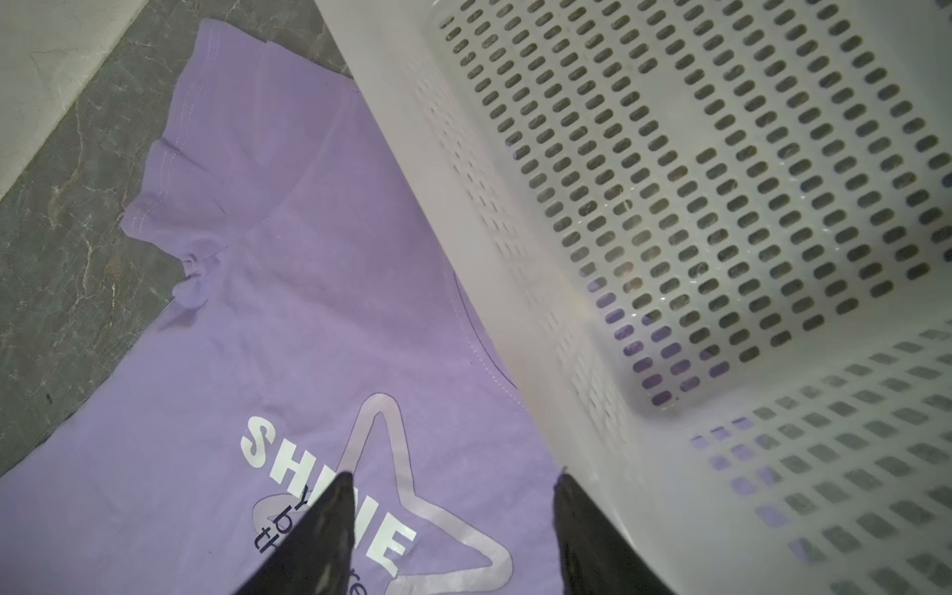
If a hook dragged the shirt at x=283, y=309 horizontally until it reached the nearer side edge of the picture, would it move left or right? -> left
If this image were displayed mirrored, would the part of the shirt at x=283, y=309 show up on the left or right half? -> right
